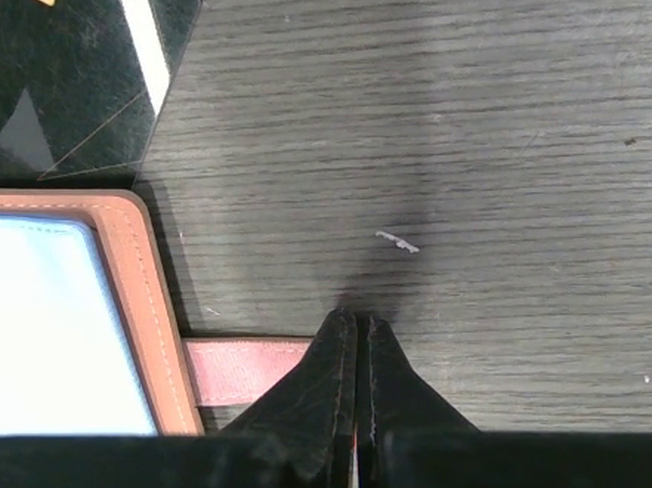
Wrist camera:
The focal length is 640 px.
Measured against the claw, the thin credit card at 34,22 lies left.
